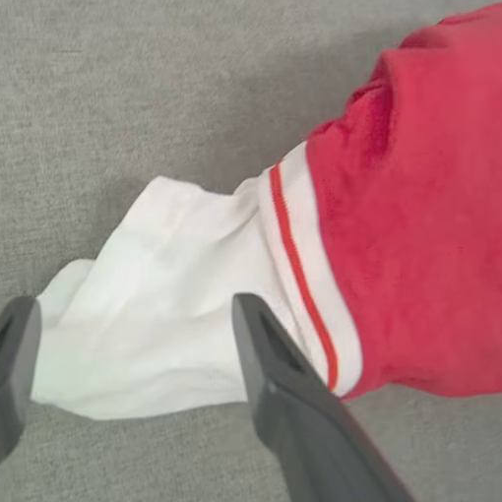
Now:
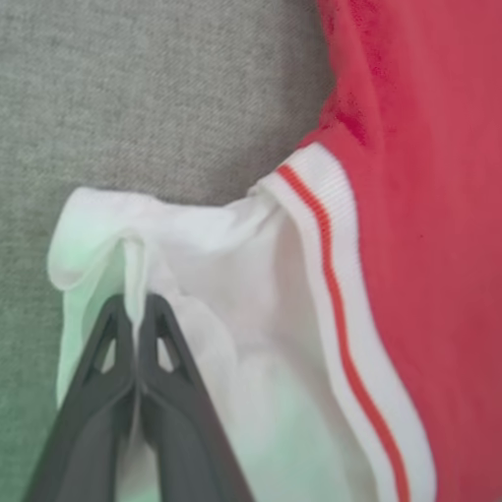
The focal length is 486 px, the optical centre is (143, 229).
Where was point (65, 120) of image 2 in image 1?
[17, 495]
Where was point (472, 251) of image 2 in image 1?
hidden
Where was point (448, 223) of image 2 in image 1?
hidden
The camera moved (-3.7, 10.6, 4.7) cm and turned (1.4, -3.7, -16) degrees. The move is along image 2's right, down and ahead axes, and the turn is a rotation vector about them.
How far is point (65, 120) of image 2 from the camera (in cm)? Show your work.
Same point in image 1: (17, 495)
Lens distortion: small
Corrected for the turn = (17, 495) rotated by (-1.4, 3.7, 16) degrees = (-21, 464)
Disparity in y = 464 - 120 = 344 px
Pixels from centre = 464 - 229 = 235 px
Depth = (focal length * move down - pixels from centre * move ahead) / disparity = (486 * 10.6 - 235 * 4.7) / 344 = (5151.6 - 1104.5) / 344 = 4047.1 / 344 = 11.8 cm
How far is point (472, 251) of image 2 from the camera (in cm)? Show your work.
Same point in image 1: hidden, so can't triangulate
Depth by eye: about 15.4 cm
